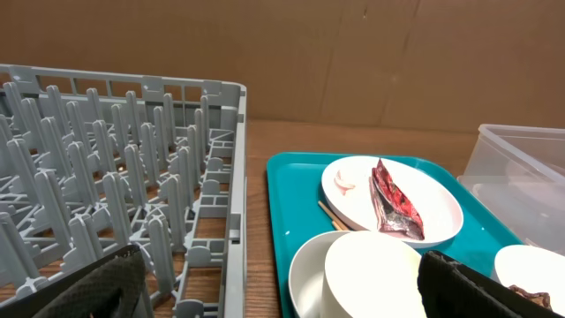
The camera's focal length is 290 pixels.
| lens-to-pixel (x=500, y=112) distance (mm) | 671 |
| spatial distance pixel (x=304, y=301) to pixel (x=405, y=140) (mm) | 464 |
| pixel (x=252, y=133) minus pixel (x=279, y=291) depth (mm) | 295 |
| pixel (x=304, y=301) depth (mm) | 253 |
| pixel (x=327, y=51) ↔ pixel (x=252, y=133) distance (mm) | 213 |
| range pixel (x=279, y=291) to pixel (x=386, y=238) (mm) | 109 |
